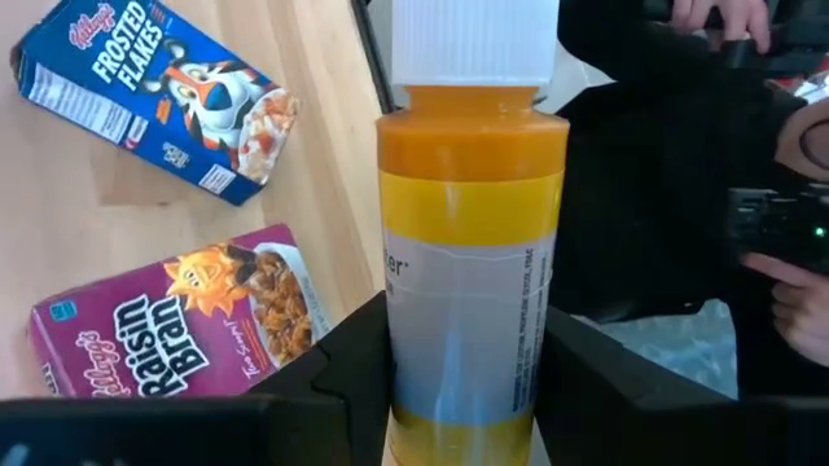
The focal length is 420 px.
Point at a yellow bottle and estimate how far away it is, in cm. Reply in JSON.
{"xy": [469, 246], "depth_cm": 6.8}
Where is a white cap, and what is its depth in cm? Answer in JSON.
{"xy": [473, 42], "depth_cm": 6.1}
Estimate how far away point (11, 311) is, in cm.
18.7
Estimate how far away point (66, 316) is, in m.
0.17
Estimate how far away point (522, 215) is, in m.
0.07
